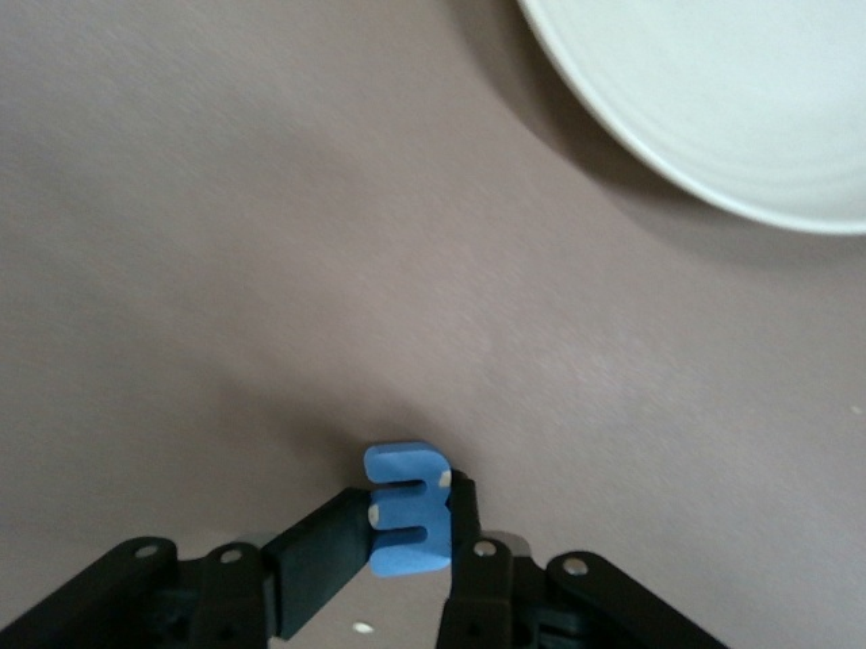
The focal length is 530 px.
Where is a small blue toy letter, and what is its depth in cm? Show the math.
Location: (406, 507)
Opposite edges: (407, 442), (413, 573)
Size in the image = sqrt((413 - 407)^2 + (573 - 442)^2) = 131 px
True size ≈ 3.7 cm
Distance from the camera = focal length * true size / size in the image = 530 * 3.7 / 131 = 15.0 cm
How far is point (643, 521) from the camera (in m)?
0.169
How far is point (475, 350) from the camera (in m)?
0.153
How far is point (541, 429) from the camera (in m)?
0.159
